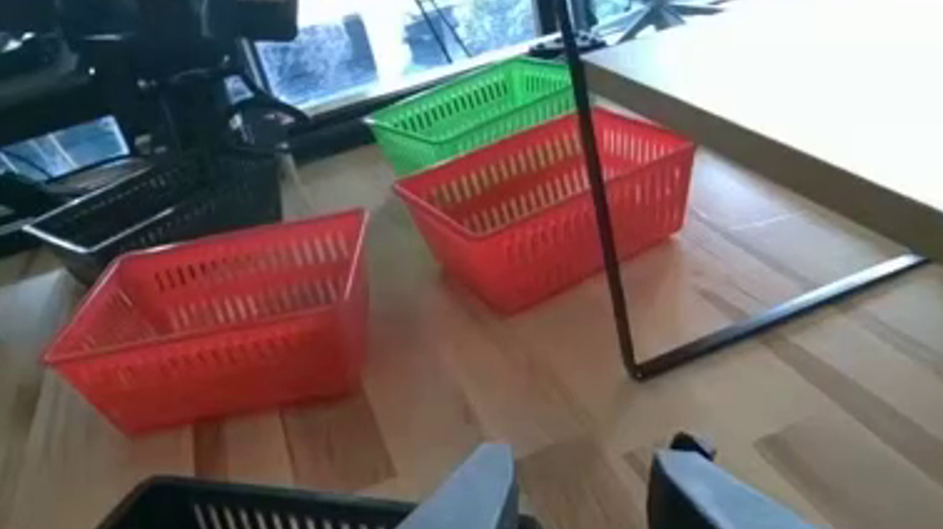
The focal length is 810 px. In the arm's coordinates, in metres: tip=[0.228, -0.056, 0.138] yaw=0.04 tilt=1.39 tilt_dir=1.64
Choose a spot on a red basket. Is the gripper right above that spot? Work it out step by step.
Red basket: pixel (213, 333)
Where the gripper would land: below the image
Error right in the image ≈ -0.173 m
Error up in the image ≈ 0.248 m
Image right, in the arm's axes = (cos(yaw), sin(yaw)) = (cos(0.04), sin(0.04)) = (0.999, 0.040)
Image up, in the arm's axes = (-sin(yaw), cos(yaw)) = (-0.040, 0.999)
Move = error right * image right + error up * image up = -0.173 * (0.999, 0.040) + 0.248 * (-0.040, 0.999) = (-0.183, 0.241) m
Goal = tip + move = (0.228, -0.056) + (-0.183, 0.241) = (0.045, 0.185) m
Length of the move = sqrt((-0.183)^2 + 0.241^2) = 0.303 m
Lined up (within 0.02 m)? 0.303 >= 0.02, so no
